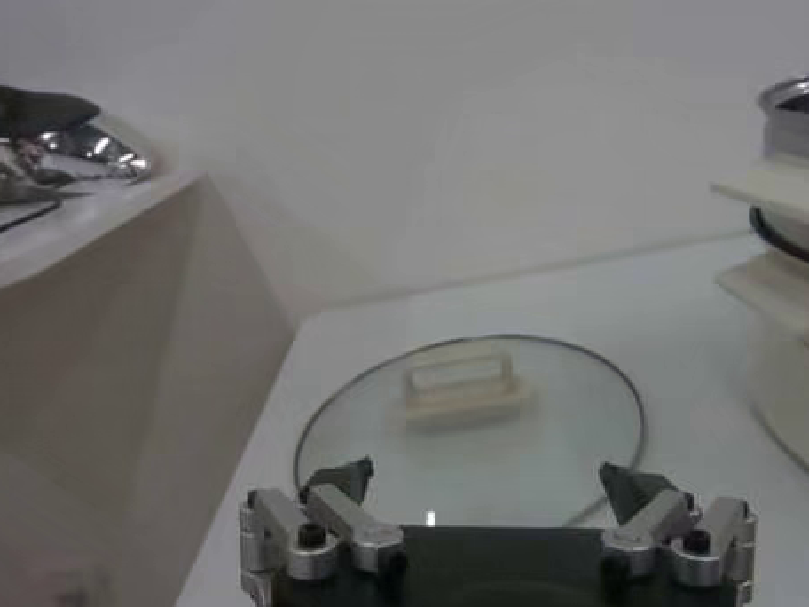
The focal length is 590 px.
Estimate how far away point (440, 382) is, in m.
0.469
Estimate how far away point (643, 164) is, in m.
0.687
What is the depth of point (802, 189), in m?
0.270
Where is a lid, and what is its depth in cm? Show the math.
Location: (488, 421)
Opposite edges: (308, 427), (643, 433)
Size in pixels = √((643 - 308)² + (433 - 427)²) = 335 px
Real size ≈ 28.2 cm
Depth = focal length · real size / size in pixels = 590 · 28.2 / 335 = 49.7 cm
